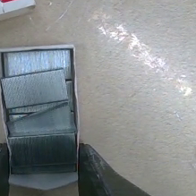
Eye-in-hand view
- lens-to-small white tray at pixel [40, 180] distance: 0.141 m.
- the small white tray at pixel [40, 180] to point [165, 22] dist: 0.082 m.
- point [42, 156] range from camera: 0.138 m.
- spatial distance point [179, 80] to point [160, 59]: 0.012 m.
